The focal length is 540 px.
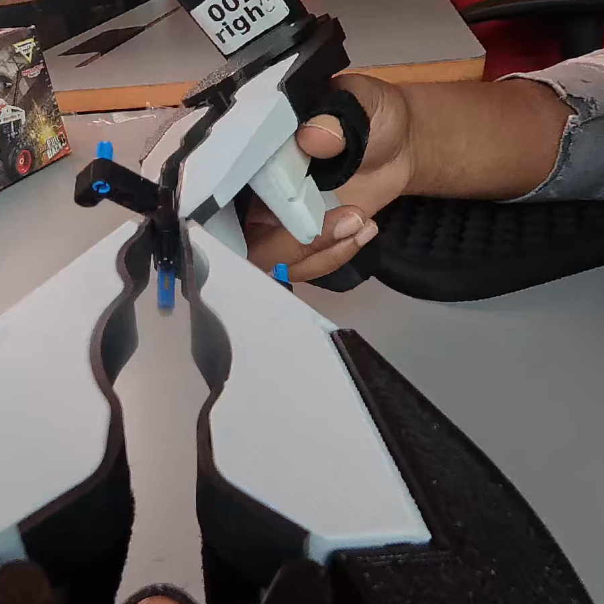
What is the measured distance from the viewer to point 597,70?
1.197 feet

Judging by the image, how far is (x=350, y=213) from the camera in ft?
0.83

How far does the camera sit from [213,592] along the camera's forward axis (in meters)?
0.21

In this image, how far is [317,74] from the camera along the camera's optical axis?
0.20 metres

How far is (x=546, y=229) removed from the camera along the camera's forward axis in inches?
14.86

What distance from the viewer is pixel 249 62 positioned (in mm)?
229

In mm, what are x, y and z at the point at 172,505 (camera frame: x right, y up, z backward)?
(-60, -89, -235)

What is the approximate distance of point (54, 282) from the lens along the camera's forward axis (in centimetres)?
9.9

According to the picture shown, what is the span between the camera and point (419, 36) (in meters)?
0.78

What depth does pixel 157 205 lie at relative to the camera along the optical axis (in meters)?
0.15
